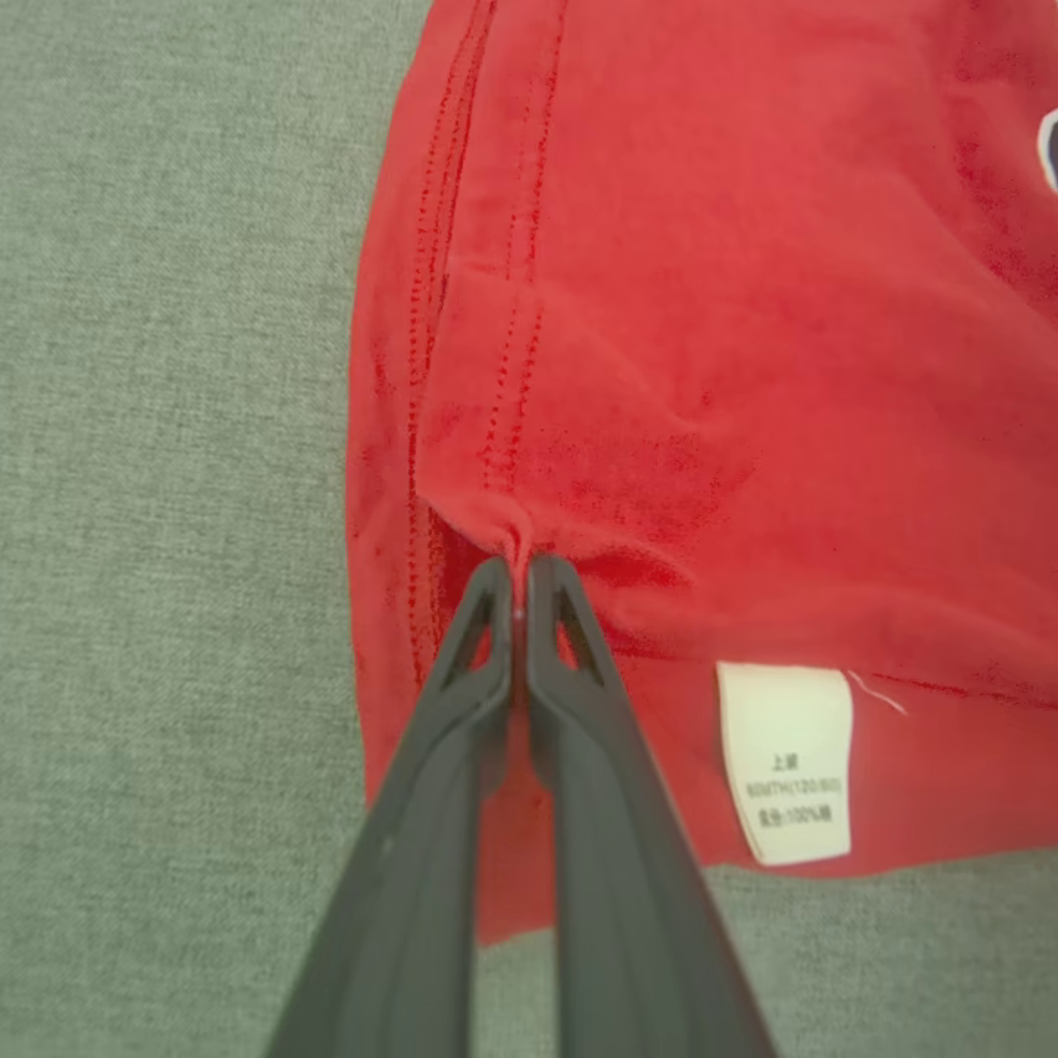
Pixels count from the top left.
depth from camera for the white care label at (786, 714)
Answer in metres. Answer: About 0.134 m.
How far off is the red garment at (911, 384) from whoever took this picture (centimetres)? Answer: Around 14.9 cm.
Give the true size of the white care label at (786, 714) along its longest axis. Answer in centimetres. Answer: around 3.6 cm
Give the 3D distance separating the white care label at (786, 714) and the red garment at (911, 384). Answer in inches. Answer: I get 3.0 in.
